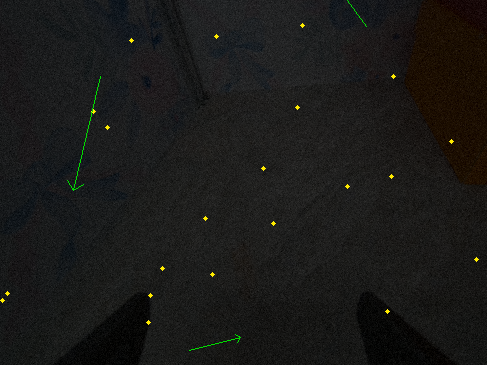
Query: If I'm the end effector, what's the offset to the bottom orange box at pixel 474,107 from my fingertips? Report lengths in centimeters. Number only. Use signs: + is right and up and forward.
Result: 21.6, 4.9, 15.8
